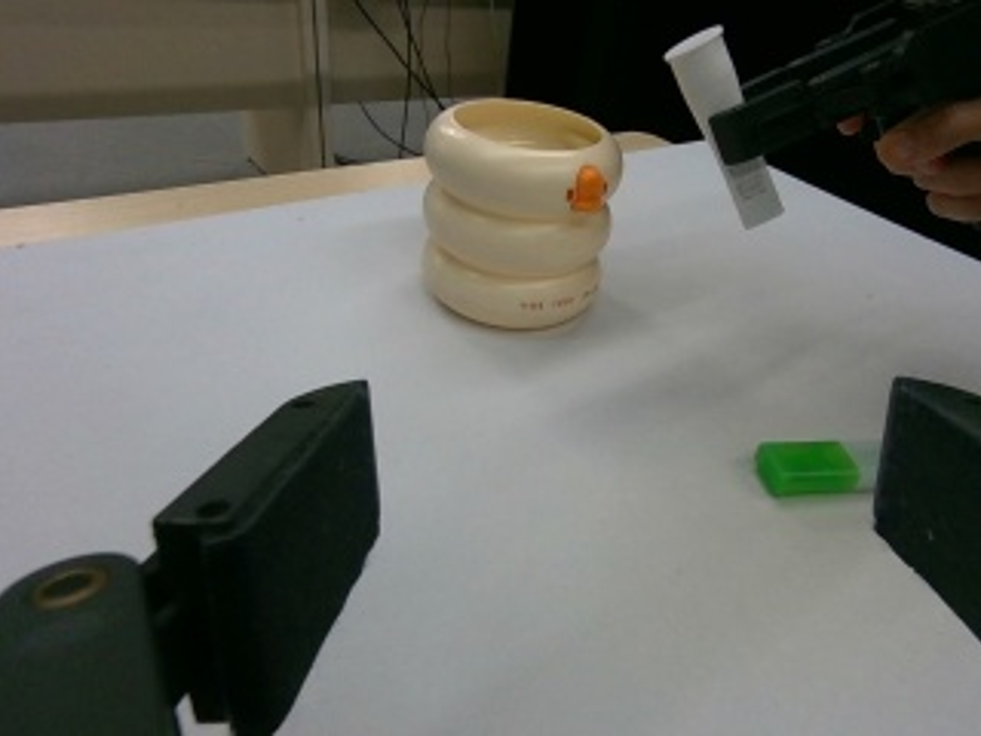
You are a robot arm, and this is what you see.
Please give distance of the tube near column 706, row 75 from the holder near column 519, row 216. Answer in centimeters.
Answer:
That's roughly 10.5 cm.
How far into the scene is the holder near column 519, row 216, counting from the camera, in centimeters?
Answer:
About 32.1 cm.
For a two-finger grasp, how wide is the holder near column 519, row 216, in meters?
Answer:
Probably around 0.095 m.
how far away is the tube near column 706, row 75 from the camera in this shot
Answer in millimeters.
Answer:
Somewhere near 283 mm.
